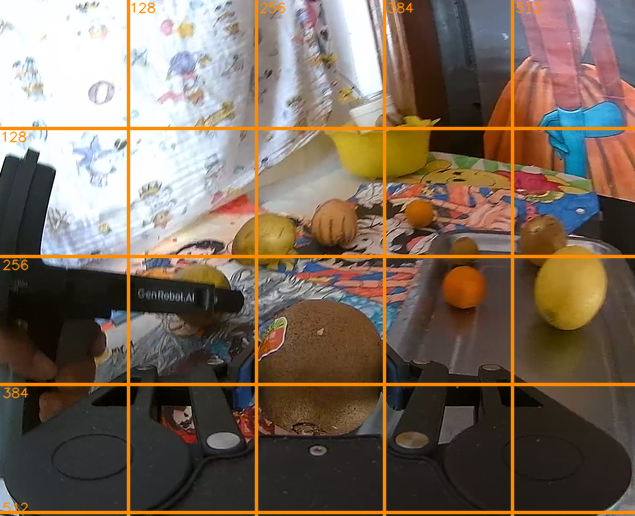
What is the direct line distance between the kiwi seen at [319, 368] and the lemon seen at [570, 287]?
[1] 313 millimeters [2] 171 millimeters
2

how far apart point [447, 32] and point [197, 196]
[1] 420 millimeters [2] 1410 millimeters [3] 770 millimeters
3

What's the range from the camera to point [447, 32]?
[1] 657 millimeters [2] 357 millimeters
1

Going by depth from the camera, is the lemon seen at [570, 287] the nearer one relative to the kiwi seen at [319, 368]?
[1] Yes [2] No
2

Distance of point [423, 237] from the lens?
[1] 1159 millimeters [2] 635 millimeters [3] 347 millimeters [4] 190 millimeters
3

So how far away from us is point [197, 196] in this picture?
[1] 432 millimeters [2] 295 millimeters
1

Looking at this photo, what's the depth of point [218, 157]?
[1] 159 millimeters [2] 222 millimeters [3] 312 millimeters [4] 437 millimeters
4

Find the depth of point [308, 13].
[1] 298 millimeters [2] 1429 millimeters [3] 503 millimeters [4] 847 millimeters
3

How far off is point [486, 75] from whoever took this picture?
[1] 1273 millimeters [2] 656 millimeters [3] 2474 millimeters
2

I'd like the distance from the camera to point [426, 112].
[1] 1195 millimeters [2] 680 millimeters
2

